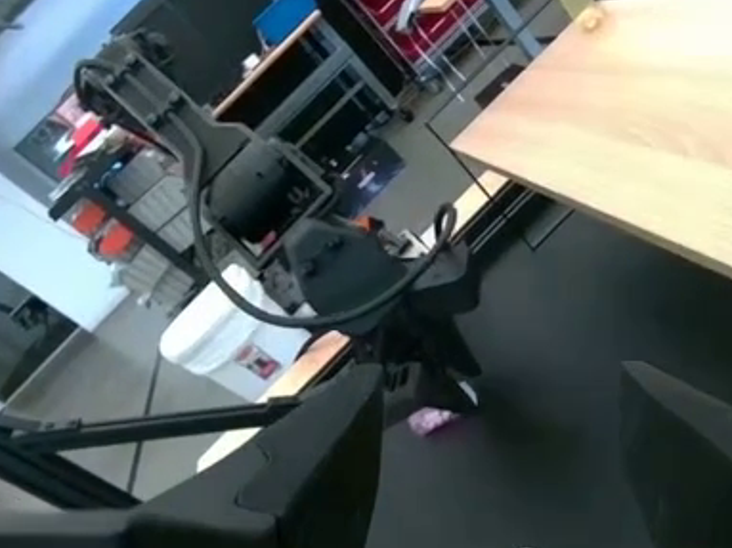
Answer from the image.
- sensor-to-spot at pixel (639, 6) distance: 489 mm
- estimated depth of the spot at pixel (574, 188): 377 mm
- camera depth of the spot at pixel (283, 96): 3949 mm
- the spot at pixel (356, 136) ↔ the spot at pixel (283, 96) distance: 509 mm
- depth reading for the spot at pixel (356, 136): 4060 mm
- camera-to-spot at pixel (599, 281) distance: 528 mm
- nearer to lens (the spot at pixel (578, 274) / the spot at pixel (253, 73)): the spot at pixel (578, 274)
